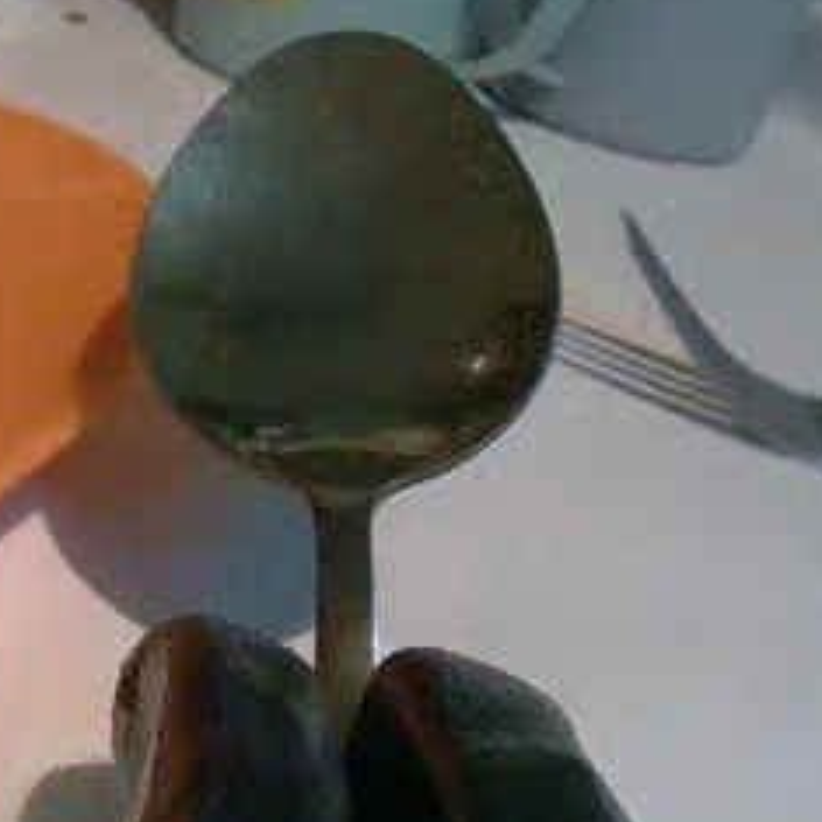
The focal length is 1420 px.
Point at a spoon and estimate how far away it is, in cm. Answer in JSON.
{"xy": [348, 278], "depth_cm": 14.0}
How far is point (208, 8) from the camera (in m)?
0.35
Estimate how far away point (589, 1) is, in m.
0.35
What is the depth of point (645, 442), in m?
0.23
